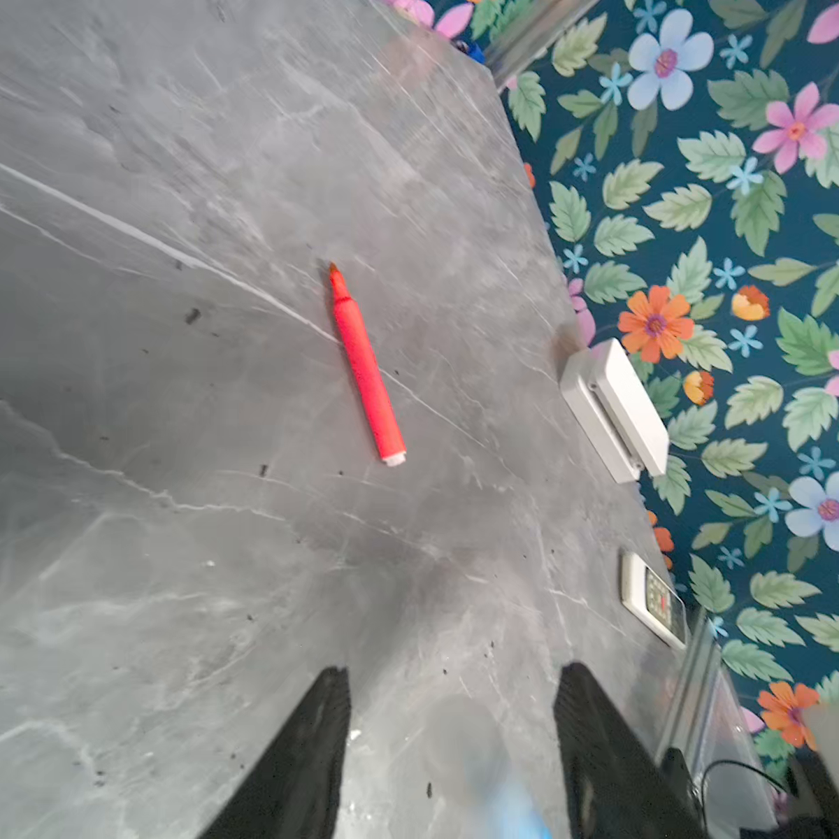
<question>Give the horizontal offset in the image from the fingertips to the red pen.</question>
<answer>left: 4.7 cm</answer>
<question>How far ahead of the fingertips, along the gripper's axis, is the red pen?</question>
<answer>around 19.9 cm</answer>
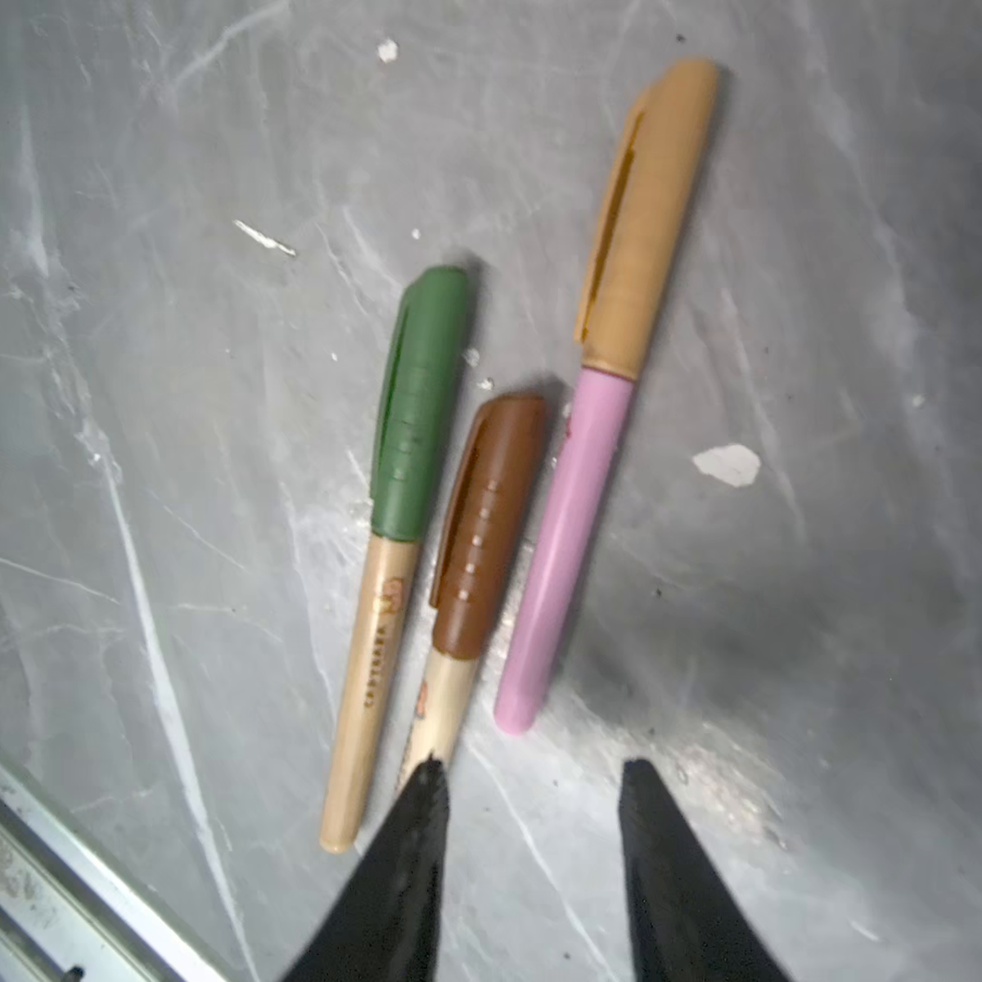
<question>Give the horizontal offset in the image from the fingertips to the brown pen.</question>
<answer>left: 0.4 cm</answer>
<question>How far ahead of the fingertips, along the gripper's axis, is the brown pen?</question>
<answer>around 4.7 cm</answer>
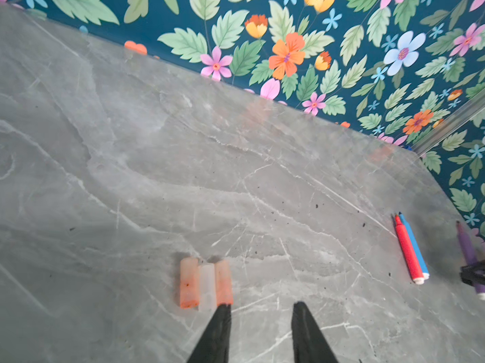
<question>Give the horizontal offset in the image from the fingertips to the blue pen.</question>
<answer>right: 26.9 cm</answer>
<question>How far ahead of the fingertips, along the gripper's axis, is the blue pen?</question>
<answer>around 24.5 cm</answer>
